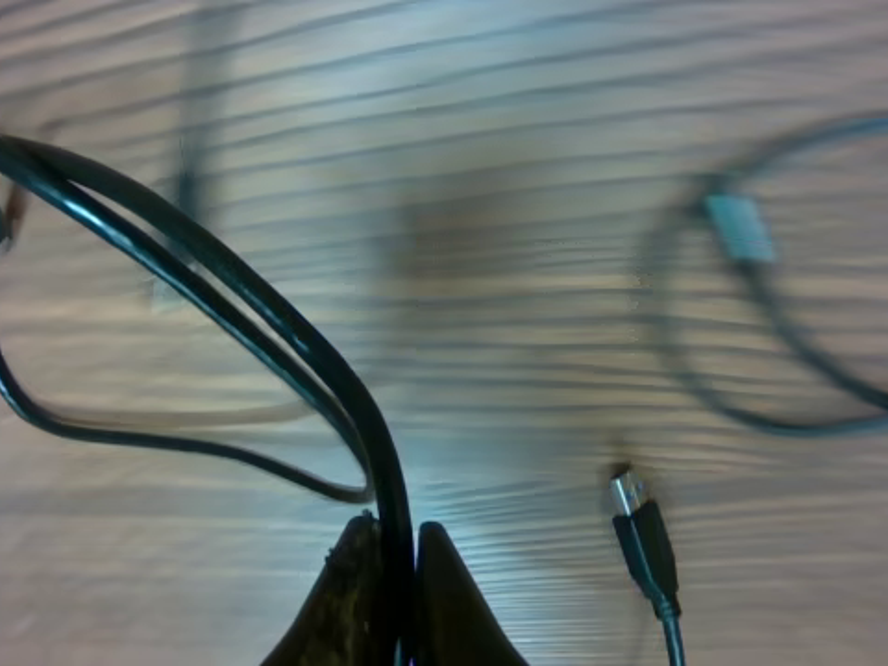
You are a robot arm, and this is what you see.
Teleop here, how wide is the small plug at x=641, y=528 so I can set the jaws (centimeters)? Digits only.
1.6
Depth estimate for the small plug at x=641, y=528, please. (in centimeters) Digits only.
20.4
